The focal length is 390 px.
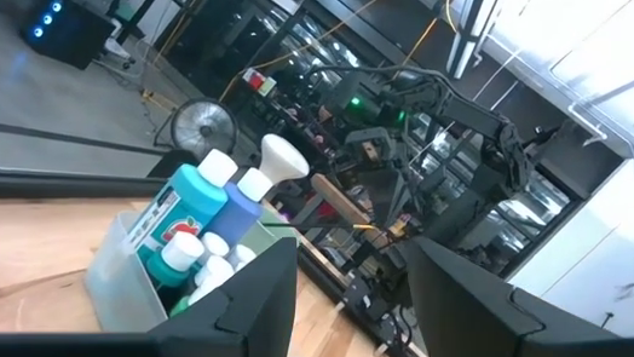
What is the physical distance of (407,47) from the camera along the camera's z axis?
449.7cm

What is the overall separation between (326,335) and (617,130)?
4141 mm

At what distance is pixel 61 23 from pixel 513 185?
3.536 metres

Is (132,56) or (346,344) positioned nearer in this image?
(346,344)

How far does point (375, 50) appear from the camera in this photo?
4.536 meters

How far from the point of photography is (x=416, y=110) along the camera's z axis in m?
0.578

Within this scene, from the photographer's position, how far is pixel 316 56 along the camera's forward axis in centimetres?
459.8

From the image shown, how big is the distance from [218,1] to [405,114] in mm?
4787

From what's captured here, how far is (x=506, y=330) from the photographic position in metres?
0.060

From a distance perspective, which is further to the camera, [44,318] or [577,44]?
[577,44]

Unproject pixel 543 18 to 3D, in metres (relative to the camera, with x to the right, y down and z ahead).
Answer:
(1.885, -1.325, 3.215)

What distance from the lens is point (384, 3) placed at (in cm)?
454.6

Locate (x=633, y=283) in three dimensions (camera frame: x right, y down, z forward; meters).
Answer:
(3.037, 1.009, 3.648)

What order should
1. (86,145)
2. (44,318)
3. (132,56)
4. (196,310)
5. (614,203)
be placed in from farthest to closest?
(132,56) → (614,203) → (86,145) → (44,318) → (196,310)

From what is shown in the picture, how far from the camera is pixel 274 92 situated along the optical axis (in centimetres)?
457.7

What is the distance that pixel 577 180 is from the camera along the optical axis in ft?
12.741

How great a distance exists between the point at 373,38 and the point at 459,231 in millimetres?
4226

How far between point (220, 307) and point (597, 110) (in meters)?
4.531

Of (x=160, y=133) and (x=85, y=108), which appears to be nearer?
(x=85, y=108)

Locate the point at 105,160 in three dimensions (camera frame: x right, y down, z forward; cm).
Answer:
(-131.9, -11.3, 246.2)

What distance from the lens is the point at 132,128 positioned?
3205mm

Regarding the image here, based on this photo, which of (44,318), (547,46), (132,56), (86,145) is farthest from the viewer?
(132,56)

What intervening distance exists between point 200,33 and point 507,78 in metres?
3.523
